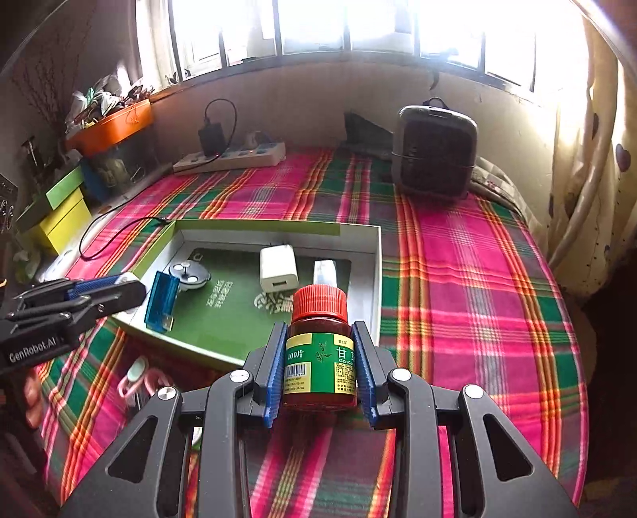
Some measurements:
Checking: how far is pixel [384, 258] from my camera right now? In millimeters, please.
245 mm.

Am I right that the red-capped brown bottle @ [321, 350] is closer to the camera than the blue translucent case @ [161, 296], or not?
Yes.

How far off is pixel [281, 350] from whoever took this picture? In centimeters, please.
10 cm.

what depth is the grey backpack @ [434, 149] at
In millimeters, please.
267 mm.

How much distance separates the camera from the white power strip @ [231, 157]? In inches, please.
17 in.

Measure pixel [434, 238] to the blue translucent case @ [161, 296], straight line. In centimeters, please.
30 cm.

